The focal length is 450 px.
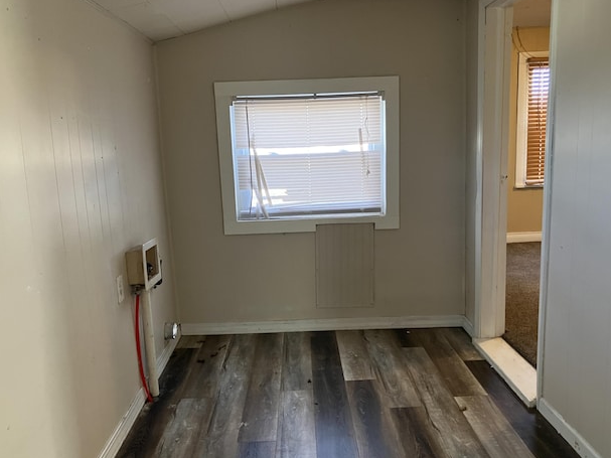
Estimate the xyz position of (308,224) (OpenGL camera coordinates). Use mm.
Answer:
(22, 29, -3330)

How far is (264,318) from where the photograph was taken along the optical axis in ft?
11.3

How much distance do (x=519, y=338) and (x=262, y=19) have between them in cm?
278

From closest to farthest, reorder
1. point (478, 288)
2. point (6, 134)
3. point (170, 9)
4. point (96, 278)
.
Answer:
point (6, 134)
point (96, 278)
point (170, 9)
point (478, 288)

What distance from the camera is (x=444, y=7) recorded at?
313 centimetres

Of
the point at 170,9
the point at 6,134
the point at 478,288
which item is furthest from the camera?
the point at 478,288

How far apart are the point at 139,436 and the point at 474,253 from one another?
235 cm

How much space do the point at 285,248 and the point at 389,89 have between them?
4.44 feet

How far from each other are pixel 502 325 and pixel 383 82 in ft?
6.15

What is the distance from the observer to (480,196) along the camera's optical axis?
297cm

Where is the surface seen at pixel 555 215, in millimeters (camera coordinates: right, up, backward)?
(1165, 61, -2125)

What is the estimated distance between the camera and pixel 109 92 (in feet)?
7.48

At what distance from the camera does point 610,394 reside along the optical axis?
179cm

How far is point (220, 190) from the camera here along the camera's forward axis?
328cm

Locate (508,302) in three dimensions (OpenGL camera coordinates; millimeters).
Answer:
(1667, -603, -3731)

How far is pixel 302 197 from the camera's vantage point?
3.35 metres

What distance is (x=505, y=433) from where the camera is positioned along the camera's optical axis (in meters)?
2.17

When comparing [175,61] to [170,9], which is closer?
[170,9]

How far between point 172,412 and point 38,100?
168 centimetres

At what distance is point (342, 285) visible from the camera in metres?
3.41

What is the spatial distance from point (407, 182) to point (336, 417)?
171 centimetres

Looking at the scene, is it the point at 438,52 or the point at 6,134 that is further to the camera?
the point at 438,52

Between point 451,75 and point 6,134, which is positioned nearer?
point 6,134
